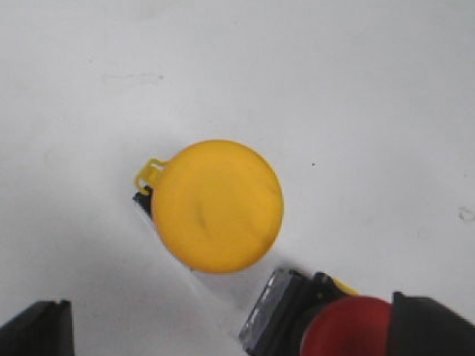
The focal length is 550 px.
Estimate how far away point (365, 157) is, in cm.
25.0
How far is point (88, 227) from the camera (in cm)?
22.2
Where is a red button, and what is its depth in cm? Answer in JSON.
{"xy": [344, 353], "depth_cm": 16.4}
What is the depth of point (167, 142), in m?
0.23
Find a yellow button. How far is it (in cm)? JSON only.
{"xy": [216, 193], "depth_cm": 15.9}
